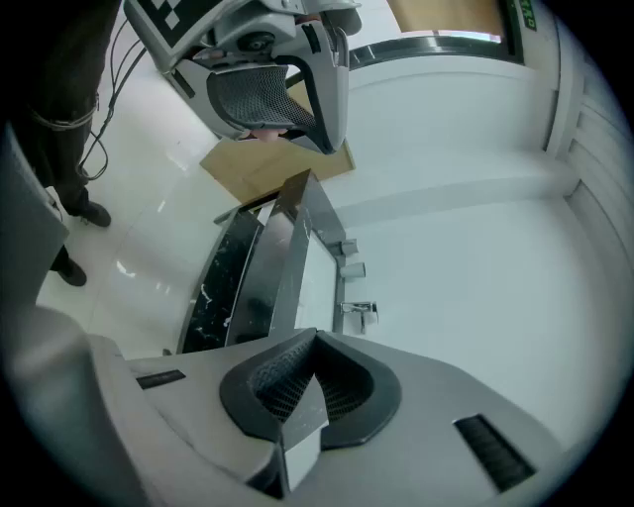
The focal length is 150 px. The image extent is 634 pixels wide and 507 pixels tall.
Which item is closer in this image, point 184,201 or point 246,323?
point 246,323

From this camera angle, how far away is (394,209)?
87.0cm

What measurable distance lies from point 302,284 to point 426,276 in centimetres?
64.2

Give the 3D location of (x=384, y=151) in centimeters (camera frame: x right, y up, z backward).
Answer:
(47.3, 69.4, -87.3)

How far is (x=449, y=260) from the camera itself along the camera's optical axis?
25.18 inches

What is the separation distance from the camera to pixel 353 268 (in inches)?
31.30

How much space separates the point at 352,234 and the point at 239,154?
96.6 cm

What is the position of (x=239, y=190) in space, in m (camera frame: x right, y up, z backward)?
(-0.637, 0.500, -1.109)

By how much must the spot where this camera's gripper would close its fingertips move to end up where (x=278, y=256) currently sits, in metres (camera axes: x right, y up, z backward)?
(-0.101, 0.036, -0.316)

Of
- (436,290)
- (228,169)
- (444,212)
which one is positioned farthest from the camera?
(228,169)

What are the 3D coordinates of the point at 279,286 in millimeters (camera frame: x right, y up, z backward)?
(-92, -89, -366)

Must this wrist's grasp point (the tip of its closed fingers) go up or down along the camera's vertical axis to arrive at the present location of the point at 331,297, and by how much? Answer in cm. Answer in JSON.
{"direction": "down", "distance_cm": 17.3}

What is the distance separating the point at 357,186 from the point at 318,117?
942 millimetres

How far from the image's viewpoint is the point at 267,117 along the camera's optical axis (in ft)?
0.311

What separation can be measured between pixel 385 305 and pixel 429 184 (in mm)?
709

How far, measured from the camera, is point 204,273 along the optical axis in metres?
0.673

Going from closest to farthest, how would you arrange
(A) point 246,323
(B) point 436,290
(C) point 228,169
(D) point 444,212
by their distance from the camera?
(A) point 246,323 → (B) point 436,290 → (D) point 444,212 → (C) point 228,169

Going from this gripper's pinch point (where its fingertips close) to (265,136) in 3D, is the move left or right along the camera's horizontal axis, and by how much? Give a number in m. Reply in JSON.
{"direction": "left", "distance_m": 0.040}

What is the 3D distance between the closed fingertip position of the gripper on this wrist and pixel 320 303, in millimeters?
518

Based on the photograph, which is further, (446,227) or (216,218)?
(216,218)

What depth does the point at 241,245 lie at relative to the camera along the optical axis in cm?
85.2

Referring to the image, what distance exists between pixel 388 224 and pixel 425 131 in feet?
2.257

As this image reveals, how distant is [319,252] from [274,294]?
1.084 ft

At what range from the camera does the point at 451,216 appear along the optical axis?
28.79 inches

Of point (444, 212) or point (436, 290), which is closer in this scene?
point (436, 290)

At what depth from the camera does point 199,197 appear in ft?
2.965

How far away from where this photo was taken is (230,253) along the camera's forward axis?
0.781 meters
